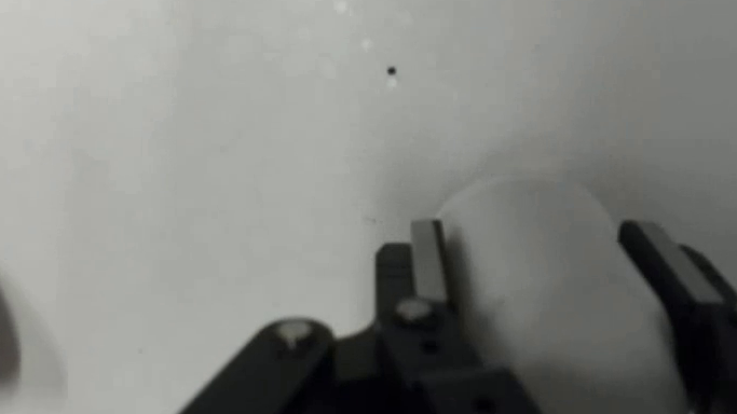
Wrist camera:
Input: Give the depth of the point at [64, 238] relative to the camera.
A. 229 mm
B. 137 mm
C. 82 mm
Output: A. 229 mm
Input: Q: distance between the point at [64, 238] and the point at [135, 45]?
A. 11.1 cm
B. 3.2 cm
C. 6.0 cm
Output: C. 6.0 cm
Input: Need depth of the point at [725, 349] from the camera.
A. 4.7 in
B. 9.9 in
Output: A. 4.7 in
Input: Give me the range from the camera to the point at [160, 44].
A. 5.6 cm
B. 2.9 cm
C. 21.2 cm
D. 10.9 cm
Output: C. 21.2 cm
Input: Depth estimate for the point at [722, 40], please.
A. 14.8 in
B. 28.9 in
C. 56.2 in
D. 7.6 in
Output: D. 7.6 in
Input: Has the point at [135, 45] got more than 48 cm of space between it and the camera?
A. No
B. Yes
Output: A. No
